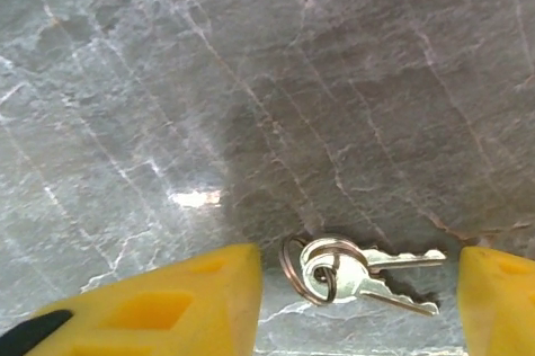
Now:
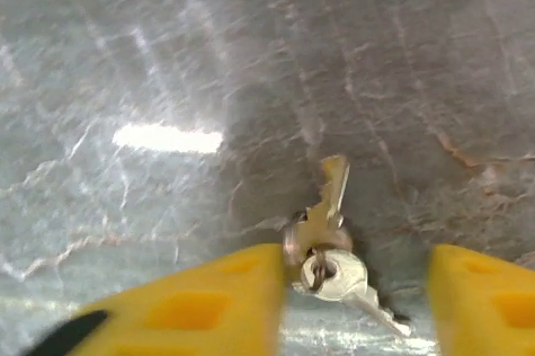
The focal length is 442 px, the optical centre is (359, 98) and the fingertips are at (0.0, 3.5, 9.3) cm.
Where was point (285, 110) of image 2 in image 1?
[287, 211]
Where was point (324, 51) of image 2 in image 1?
[312, 156]
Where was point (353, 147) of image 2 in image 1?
[353, 235]
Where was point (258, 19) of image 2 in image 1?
[250, 137]
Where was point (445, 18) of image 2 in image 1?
[414, 114]
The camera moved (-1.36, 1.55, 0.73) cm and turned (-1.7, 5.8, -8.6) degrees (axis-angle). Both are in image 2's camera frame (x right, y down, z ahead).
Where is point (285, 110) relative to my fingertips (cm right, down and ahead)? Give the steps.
Match in image 1: (287, 211)
Lens distortion: small
Corrected for the turn = (287, 211) rotated by (1.7, -5.8, 8.6) degrees = (225, 184)
Shift in y = 184 - 110 = 74 px
Pixels from centre = 184 - 98 = 86 px
Depth = (focal length × move down - pixels from centre × move ahead) / shift = (442 × 1.55 - 86 × 0.73) / 74 = (685.1 - 62.78) / 74 = 622.32 / 74 = 8.4 cm
Right of the camera = (x - centre x) × depth / focal length = (285 - 359) × 8.4 / 442 = -1.4 cm
Down from the camera = (y - centre y) × depth / focal length = (110 - 98) × 8.4 / 442 = 0.2 cm
From the fingertips = (right, down, depth) - fingertips = (-1.4, 0.2, 8.4) - (0.0, 3.5, 9.3) = (-1.4, -3.3, -0.9) cm
Would closing now pinch that exact spot? no
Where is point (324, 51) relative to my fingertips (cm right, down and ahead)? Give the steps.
Match in image 1: (312, 156)
Lens distortion: small
Corrected for the turn = (312, 156) rotated by (1.7, -5.8, 8.6) degrees = (259, 132)
Shift in y = 132 - 51 = 81 px
Pixels from centre = 132 - 98 = 34 px
Depth = (focal length × move down - pixels from centre × move ahead) / shift = (442 × 1.55 - 34 × 0.73) / 81 = (685.1 - 24.82) / 81 = 660.28 / 81 = 8.2 cm
Right of the camera = (x - centre x) × depth / focal length = (324 - 359) × 8.2 / 442 = -0.6 cm
Down from the camera = (y - centre y) × depth / focal length = (51 - 98) × 8.2 / 442 = -0.9 cm
From the fingertips = (right, down, depth) - fingertips = (-0.6, -0.9, 8.2) - (0.0, 3.5, 9.3) = (-0.6, -4.4, -1.1) cm
Would closing now pinch that exact spot? no
